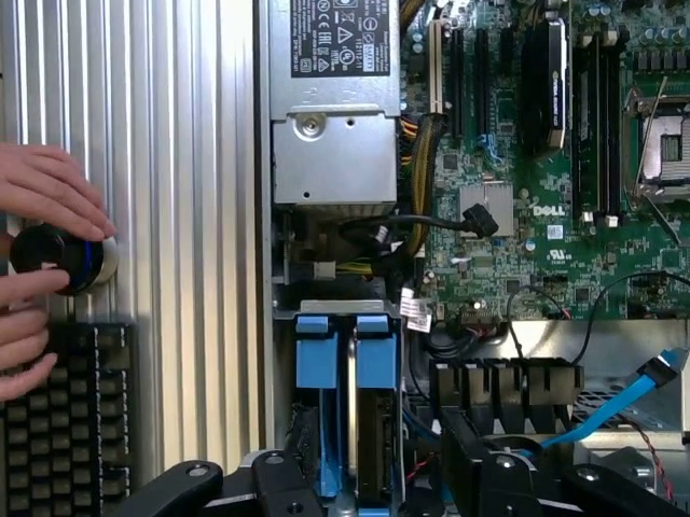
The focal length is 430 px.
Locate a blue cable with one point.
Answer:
(636, 393)

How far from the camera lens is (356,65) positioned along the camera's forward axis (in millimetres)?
214

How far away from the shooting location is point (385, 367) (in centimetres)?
22.8

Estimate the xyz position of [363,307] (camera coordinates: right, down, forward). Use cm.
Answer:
(1.1, 2.4, 22.7)

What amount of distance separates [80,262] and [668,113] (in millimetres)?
511

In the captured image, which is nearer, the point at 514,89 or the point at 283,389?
the point at 283,389

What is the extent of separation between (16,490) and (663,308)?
22.75 inches

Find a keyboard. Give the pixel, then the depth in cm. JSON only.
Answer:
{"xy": [64, 419], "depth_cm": 35.9}

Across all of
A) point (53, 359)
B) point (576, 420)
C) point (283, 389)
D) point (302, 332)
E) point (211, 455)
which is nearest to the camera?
point (302, 332)

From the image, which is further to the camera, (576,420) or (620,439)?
(576,420)

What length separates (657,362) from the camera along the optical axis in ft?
0.792

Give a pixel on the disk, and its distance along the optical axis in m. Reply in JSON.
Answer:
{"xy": [375, 366], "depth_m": 0.228}

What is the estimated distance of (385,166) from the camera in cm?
21.6

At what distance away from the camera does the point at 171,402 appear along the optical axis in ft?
1.292

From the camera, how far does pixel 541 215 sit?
1.179ft

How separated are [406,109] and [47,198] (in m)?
0.296

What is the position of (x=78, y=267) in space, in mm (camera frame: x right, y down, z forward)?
(-225, 4, 355)

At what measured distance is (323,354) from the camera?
22.8 centimetres

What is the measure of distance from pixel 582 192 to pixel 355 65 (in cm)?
23.4

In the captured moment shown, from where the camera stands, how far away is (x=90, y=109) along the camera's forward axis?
0.394m
